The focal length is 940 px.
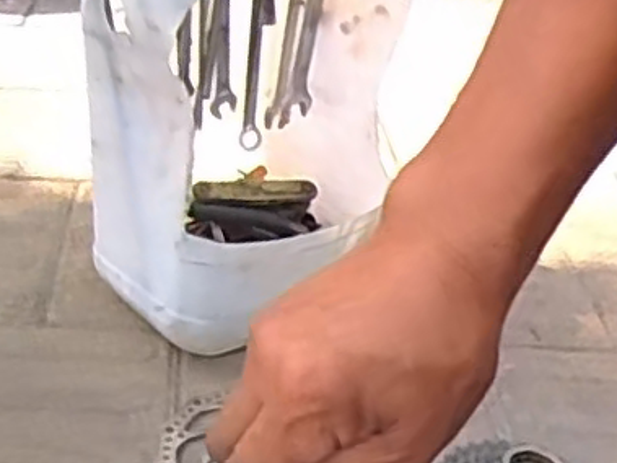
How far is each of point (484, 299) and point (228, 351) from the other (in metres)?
0.41

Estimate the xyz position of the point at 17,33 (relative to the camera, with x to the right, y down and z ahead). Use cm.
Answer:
(-41.3, -28.2, 128.9)

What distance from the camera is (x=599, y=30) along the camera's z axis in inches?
13.69

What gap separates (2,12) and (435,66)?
2.499ft

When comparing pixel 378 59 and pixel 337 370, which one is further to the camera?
pixel 378 59

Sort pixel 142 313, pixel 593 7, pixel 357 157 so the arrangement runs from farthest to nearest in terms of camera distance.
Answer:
pixel 357 157, pixel 142 313, pixel 593 7

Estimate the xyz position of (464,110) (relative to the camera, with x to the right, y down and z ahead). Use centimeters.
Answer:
(6.2, -4.9, 38.6)

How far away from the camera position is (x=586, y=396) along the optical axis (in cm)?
78.6

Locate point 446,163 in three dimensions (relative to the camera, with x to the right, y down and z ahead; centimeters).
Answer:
(5.4, -2.7, 38.4)

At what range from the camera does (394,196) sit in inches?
15.67

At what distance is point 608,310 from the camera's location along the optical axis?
0.90 meters

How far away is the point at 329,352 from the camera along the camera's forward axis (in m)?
0.35

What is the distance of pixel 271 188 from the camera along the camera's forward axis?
2.798ft

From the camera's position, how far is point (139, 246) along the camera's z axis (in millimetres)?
730

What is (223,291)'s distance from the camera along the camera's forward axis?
713 mm

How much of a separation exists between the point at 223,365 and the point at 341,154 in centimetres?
22.7

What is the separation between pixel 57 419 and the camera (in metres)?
0.68

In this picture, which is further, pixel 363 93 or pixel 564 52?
pixel 363 93

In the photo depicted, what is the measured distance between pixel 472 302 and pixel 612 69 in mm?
98

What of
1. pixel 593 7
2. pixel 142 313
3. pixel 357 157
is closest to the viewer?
pixel 593 7

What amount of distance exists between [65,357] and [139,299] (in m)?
0.08

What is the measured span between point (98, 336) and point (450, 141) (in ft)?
1.51
